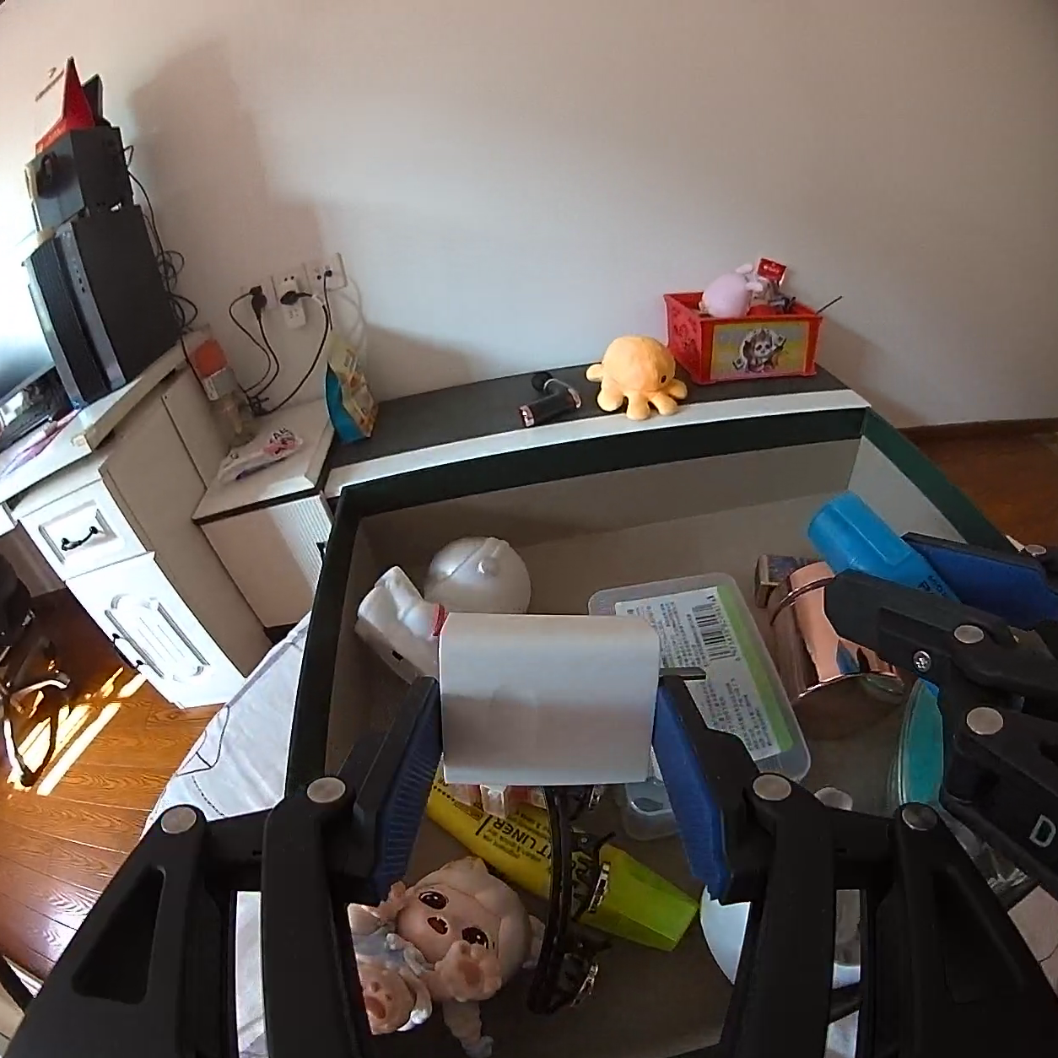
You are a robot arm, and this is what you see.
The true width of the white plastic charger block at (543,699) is 0.046 m.
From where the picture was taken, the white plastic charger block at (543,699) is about 0.107 m away.
